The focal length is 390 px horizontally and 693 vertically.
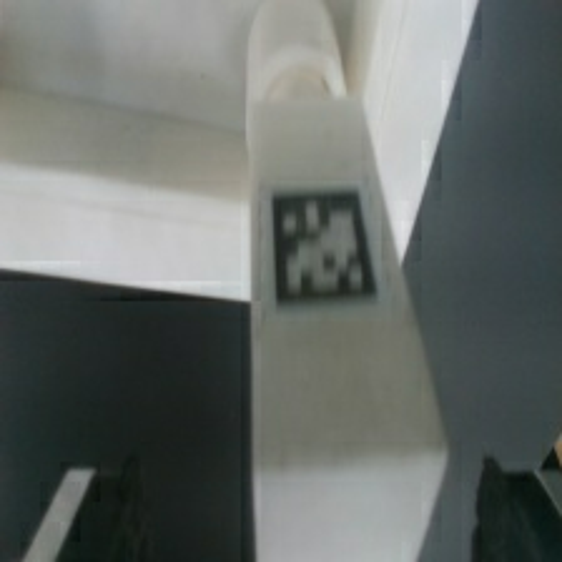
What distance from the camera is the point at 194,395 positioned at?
0.714ft

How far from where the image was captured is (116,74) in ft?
0.461

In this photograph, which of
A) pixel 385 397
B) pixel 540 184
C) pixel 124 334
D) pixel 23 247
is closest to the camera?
pixel 385 397

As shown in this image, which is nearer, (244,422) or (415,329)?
(415,329)

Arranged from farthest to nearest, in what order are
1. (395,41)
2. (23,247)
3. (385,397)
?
(23,247) → (395,41) → (385,397)

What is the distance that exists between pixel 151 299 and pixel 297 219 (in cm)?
12.2

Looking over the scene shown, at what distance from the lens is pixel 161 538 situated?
0.271 meters

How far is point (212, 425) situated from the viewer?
229 mm

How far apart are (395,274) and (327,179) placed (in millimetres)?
22

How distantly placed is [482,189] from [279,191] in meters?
0.123

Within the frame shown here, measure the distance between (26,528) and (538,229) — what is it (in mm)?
312

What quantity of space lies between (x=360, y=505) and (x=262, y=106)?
0.063m

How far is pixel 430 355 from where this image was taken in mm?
217

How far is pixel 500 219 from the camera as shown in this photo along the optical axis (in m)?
0.183

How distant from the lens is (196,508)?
260 millimetres

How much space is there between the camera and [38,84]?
0.140 m

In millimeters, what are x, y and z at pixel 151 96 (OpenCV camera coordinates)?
(-48, -37, 144)

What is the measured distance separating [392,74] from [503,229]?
0.097 metres

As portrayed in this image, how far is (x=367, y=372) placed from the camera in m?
0.071

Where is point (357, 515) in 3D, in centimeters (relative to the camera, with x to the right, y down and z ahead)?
(1.3, 2.3, 6.9)

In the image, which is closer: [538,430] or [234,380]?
[234,380]

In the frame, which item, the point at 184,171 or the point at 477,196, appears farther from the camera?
the point at 477,196

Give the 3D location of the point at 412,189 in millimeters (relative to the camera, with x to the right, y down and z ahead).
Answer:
(44, -17, 138)
